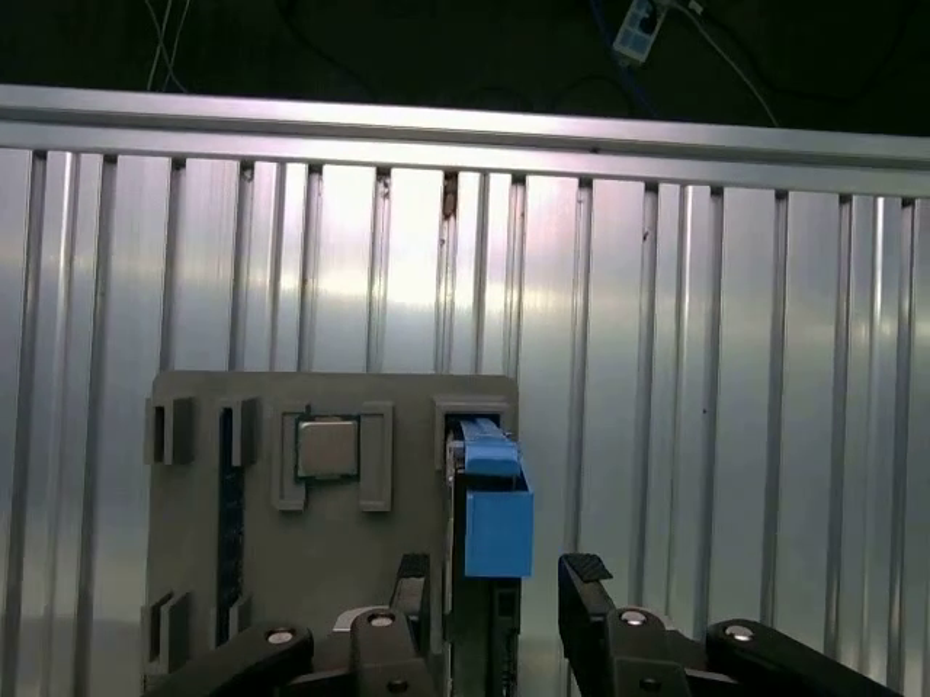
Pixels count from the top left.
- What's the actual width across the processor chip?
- The processor chip is roughly 3.3 cm across.
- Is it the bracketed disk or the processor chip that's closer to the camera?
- Comparing the bracketed disk and the processor chip, the smaller distance from the camera belongs to the bracketed disk.
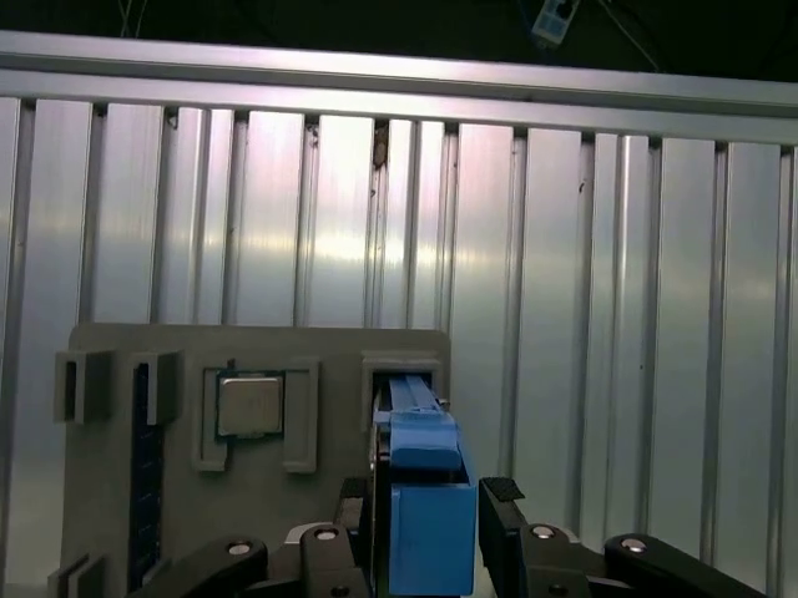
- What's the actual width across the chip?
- The chip is roughly 3.2 cm across.
